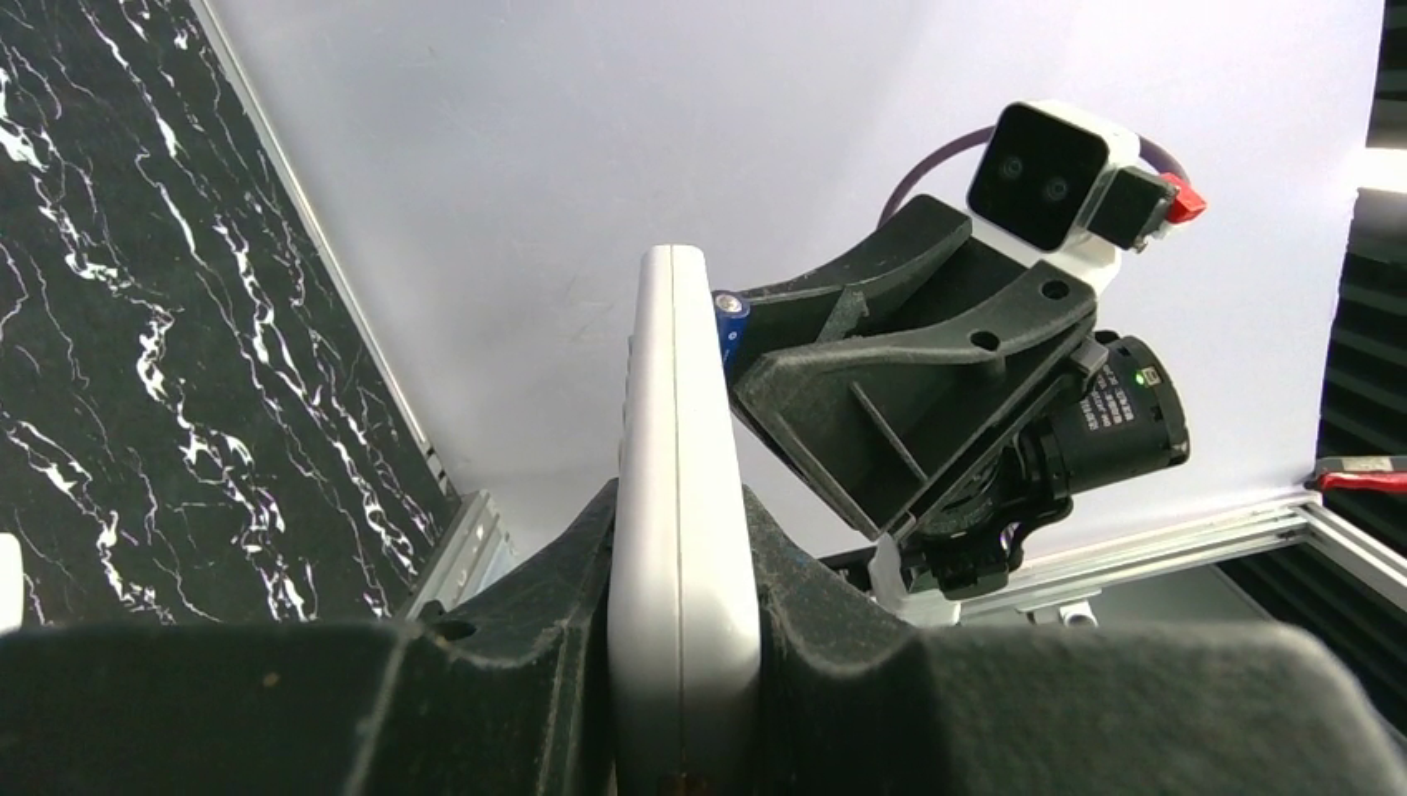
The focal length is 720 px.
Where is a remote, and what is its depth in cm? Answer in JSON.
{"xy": [672, 365], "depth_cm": 12.4}
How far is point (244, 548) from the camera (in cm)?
47.7
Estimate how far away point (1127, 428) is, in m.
0.275
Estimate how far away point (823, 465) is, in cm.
19.0
